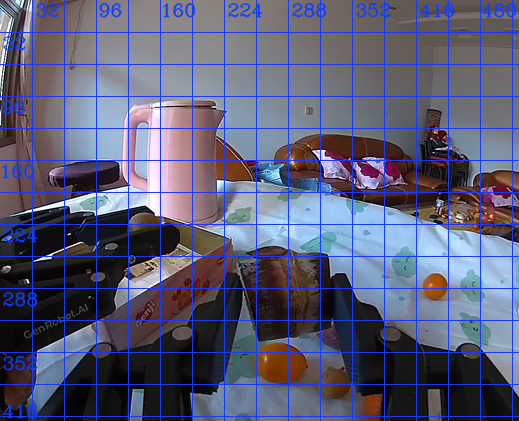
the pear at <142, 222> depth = 0.5 ft
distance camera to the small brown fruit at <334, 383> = 0.6 ft
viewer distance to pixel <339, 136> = 9.9 ft
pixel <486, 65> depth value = 9.1 ft
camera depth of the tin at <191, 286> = 0.9 ft
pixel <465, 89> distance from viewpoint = 10.5 ft
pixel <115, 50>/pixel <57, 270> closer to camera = pixel <57, 270>
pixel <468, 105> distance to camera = 10.6 ft
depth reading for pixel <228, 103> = 8.5 ft
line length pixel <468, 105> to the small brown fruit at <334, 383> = 15.6 ft
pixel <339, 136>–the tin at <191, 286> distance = 10.0 ft
